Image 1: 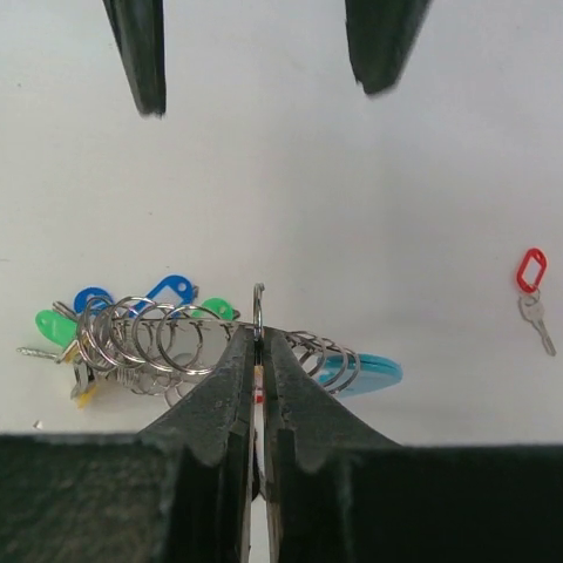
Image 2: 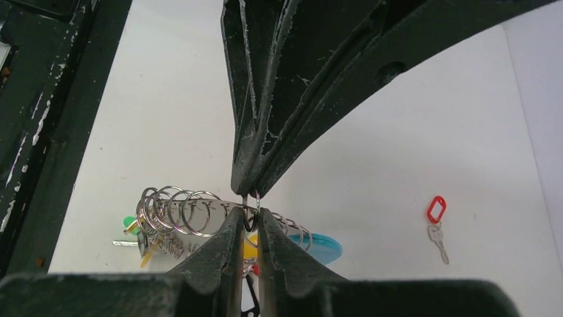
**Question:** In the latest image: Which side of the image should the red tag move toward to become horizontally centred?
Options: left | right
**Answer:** left

